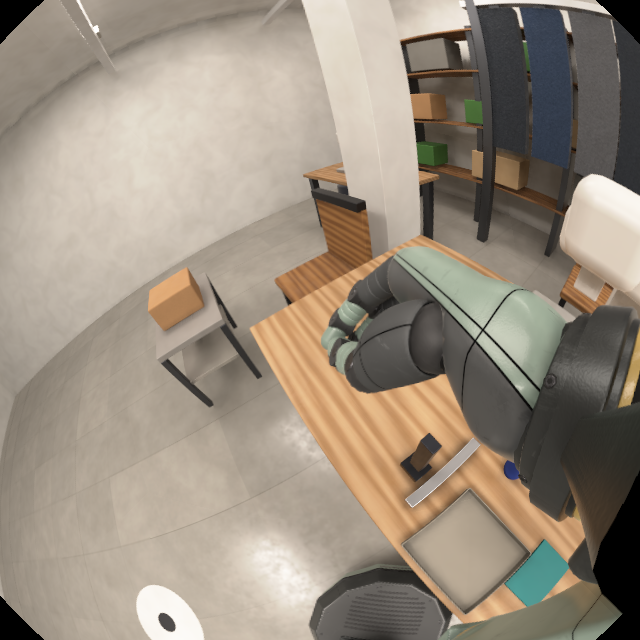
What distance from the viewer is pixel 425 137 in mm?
2986

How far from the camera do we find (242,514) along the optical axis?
42.00 inches

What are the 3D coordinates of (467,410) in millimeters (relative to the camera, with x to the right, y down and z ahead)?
(46, 28, 67)

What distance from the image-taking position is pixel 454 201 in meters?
3.08

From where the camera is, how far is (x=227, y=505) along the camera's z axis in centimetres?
111.1

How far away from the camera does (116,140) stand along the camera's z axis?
201.2cm

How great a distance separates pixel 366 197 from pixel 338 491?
5.342 ft

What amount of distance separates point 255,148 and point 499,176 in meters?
3.32

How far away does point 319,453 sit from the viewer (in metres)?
1.27

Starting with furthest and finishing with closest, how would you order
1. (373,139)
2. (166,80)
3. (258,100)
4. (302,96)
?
(302,96) > (258,100) > (166,80) > (373,139)

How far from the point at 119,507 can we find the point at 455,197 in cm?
522.5

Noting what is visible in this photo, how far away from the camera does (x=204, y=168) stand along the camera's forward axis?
2971mm

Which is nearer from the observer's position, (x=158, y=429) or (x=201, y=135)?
(x=158, y=429)

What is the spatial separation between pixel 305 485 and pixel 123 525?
1446 mm

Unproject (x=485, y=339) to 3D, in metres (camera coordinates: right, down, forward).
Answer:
(0.048, 0.006, 0.062)

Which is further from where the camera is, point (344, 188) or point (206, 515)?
point (344, 188)

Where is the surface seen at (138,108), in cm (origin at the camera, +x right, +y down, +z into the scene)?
(-242.1, -282.1, 191.7)

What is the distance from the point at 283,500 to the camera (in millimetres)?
1105

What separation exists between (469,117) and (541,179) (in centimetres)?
114.4

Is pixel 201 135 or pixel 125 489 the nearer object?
pixel 125 489

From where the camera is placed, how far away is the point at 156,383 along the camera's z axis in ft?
6.14

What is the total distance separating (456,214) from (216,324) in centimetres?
310.3

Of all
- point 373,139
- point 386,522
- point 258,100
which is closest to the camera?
point 386,522
